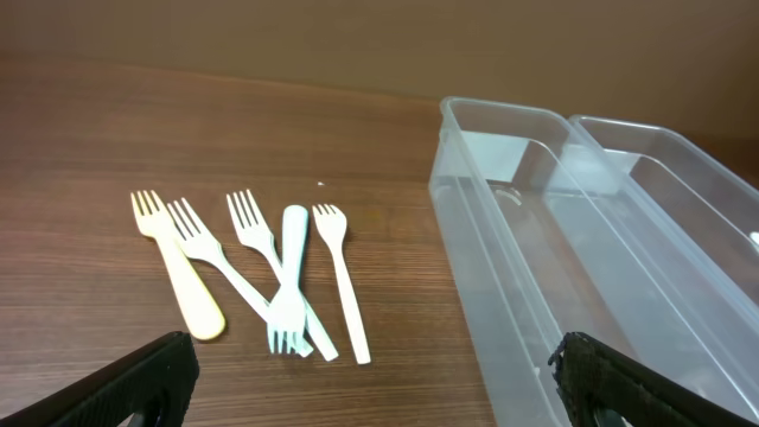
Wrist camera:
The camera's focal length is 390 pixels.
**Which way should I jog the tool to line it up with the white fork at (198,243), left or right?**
Relative to the end effector, the white fork at (198,243) falls on the left.

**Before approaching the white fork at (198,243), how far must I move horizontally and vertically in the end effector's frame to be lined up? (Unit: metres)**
The alignment correction needed for the white fork at (198,243) in gripper coordinates is 0.144m to the left and 0.084m down.

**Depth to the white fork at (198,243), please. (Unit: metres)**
The range from the camera to the white fork at (198,243) is 0.307m.

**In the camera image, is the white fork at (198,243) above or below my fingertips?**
The white fork at (198,243) appears above the fingertips in the camera image.

